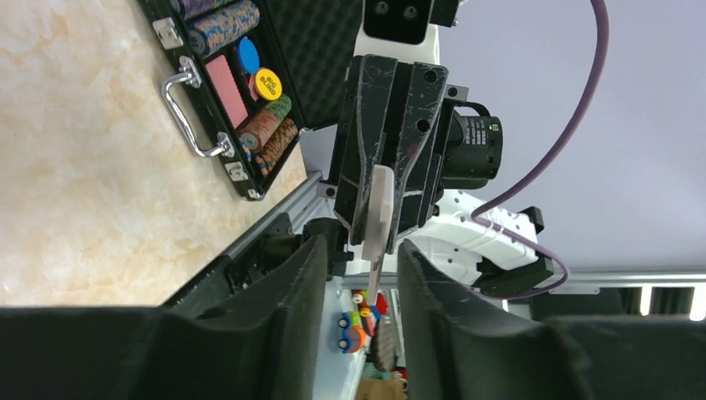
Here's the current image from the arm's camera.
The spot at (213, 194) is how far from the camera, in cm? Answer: 48.1cm.
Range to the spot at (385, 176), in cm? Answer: 16.4cm.
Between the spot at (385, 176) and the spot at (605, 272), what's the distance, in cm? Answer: 84.1cm.
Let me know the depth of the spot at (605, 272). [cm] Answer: 79.0cm.
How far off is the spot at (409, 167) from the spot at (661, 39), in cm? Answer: 68.1cm.
